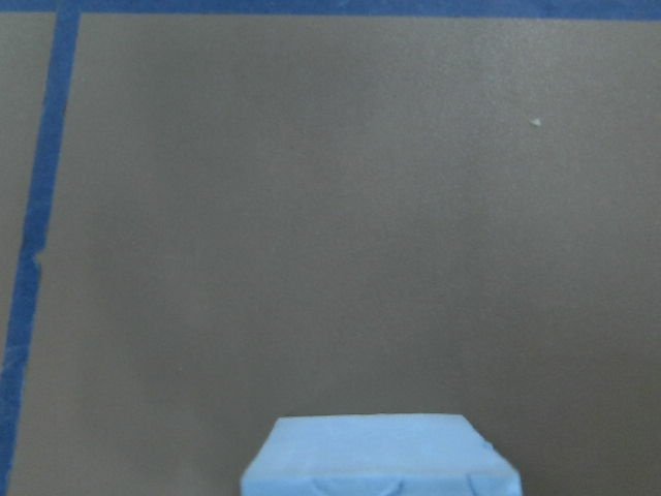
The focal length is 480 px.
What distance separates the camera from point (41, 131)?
0.616 feet

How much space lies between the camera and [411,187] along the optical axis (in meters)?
0.17

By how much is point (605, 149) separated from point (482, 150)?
4.2cm

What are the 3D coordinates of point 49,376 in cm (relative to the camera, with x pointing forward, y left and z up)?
(17.8, 10.6, -4.9)

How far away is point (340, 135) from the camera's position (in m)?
0.18

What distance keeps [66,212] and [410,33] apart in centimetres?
14.8

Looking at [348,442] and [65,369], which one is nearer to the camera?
[348,442]

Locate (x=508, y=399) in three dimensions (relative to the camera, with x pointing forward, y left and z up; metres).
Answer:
(0.162, -0.061, -0.052)

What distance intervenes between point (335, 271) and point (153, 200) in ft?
0.24

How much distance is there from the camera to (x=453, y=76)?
0.18m

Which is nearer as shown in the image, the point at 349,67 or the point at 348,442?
the point at 348,442

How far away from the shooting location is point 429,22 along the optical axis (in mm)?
178

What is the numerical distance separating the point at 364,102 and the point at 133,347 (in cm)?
12.5

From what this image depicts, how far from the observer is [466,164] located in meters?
0.17

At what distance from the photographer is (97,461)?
0.569ft

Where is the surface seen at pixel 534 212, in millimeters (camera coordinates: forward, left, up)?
(168, -72, 12)

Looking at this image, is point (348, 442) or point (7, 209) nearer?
point (348, 442)

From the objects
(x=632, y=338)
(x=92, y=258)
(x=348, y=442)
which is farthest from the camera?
(x=92, y=258)

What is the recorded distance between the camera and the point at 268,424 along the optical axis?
169 mm

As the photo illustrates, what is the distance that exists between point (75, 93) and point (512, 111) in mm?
168

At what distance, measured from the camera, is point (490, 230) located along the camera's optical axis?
16.9 cm

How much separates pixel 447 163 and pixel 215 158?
0.284 ft

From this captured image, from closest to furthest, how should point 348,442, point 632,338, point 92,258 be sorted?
1. point 348,442
2. point 632,338
3. point 92,258
